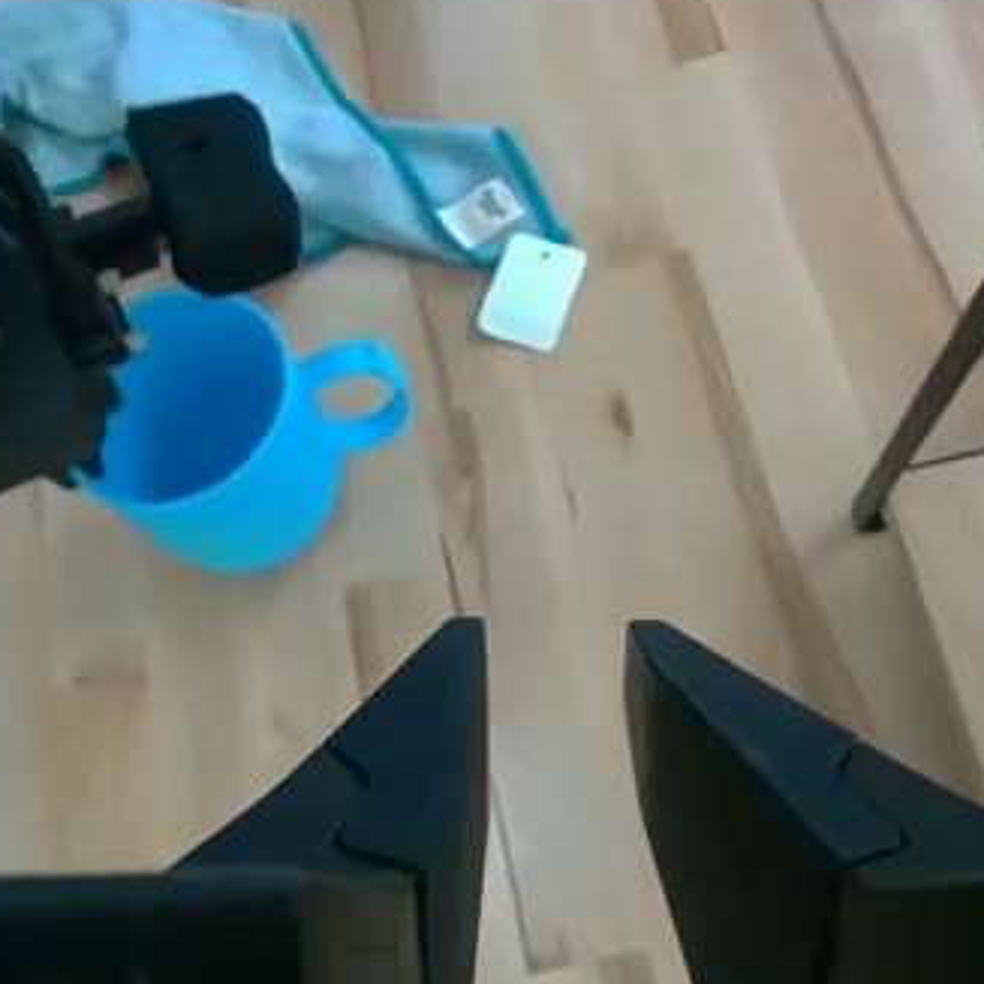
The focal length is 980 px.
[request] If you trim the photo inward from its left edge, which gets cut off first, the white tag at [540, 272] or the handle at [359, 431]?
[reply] the handle
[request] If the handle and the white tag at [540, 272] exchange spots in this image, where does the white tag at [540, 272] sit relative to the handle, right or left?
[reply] left
